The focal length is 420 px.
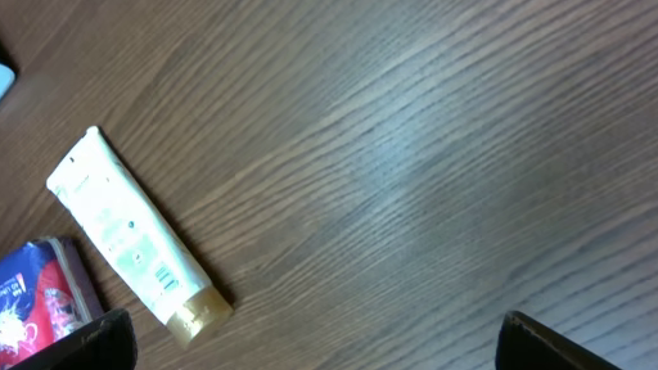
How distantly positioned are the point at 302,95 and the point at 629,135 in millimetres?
216

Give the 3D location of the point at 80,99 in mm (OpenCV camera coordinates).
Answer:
(-235, -81, 383)

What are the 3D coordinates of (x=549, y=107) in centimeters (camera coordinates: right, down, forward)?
(14.1, -5.0, 27.0)

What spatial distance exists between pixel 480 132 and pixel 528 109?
0.033m

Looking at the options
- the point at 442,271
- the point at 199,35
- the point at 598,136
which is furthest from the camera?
the point at 199,35

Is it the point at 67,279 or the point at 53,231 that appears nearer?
the point at 67,279

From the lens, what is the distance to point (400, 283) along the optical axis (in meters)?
0.311

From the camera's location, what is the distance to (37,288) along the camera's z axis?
352 mm

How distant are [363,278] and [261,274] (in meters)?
0.085

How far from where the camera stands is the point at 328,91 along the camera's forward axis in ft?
1.023

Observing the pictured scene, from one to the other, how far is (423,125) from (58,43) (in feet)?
1.147

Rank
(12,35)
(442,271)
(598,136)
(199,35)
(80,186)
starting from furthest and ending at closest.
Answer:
1. (12,35)
2. (80,186)
3. (199,35)
4. (442,271)
5. (598,136)

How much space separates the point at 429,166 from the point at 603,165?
10.5 cm

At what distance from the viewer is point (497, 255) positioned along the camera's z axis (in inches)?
11.36

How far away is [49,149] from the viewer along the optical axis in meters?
0.401

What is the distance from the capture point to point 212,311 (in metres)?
0.322

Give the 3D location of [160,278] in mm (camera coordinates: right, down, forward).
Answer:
(-134, 74, 327)

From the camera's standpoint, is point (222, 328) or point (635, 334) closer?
point (635, 334)

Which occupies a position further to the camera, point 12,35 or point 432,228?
point 12,35

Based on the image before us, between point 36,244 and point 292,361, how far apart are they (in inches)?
9.88

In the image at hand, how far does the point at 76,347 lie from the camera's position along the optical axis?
72mm

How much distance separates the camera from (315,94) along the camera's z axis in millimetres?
315

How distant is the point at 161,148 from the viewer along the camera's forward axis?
1.185 feet
